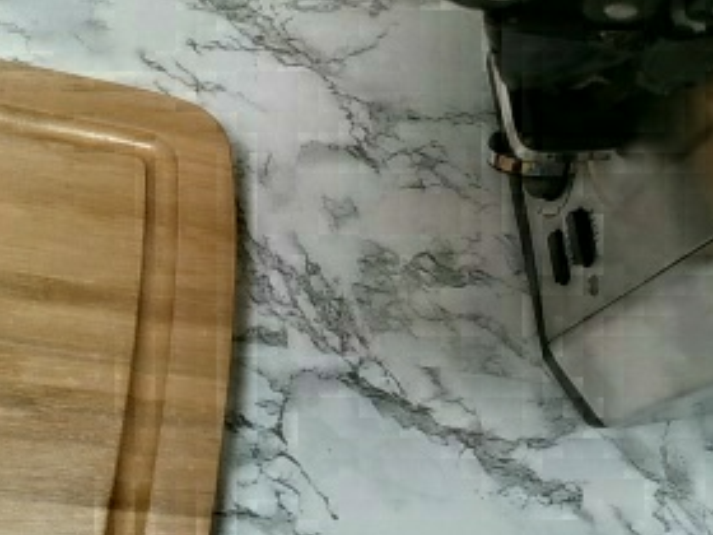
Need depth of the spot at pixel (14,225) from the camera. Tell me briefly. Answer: Estimated at 9.2 inches.
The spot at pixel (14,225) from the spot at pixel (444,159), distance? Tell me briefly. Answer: They're about 5.5 inches apart.
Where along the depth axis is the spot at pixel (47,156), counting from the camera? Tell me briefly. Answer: About 9.5 inches.
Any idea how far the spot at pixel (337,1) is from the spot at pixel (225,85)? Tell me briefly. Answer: Roughly 2.2 inches.
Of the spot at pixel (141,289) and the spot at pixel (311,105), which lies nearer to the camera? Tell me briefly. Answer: The spot at pixel (141,289), I think.
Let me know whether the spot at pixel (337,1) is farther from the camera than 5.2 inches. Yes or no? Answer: yes
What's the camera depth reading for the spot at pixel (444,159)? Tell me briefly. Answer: 11.1 inches or so.
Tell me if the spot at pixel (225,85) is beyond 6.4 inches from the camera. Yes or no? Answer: yes
